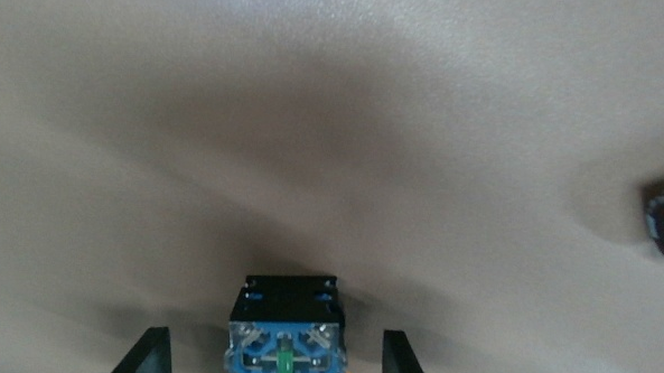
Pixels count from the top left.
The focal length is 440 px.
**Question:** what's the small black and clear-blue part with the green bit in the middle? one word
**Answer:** Switch

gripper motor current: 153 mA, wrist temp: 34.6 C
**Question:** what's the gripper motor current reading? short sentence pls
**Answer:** The gripper motor current is 153 mA.

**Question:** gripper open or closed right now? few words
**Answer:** Open, fingers apart

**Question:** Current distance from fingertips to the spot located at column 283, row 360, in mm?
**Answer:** 35

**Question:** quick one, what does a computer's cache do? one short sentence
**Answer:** It keeps recently or often used data somewhere fast so it can be fetched again quickly.

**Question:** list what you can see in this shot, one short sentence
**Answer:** There's a small black and blue switch with a green centre, two dark gripper fingertips, and part of a dark object at the right edge, all over a pale surface.

